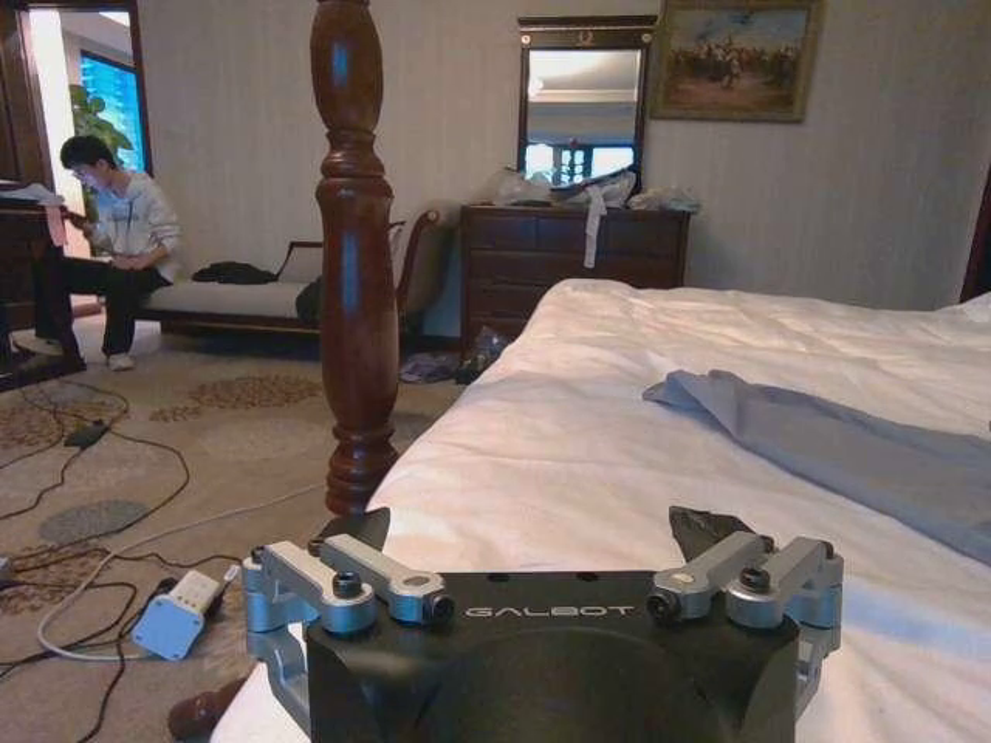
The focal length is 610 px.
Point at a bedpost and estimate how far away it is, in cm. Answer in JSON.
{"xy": [360, 325], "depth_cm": 73.2}
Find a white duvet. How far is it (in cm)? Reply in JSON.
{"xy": [552, 471], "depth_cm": 39.4}
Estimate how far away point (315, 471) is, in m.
1.968
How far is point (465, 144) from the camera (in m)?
3.570
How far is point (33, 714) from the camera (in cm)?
98.2
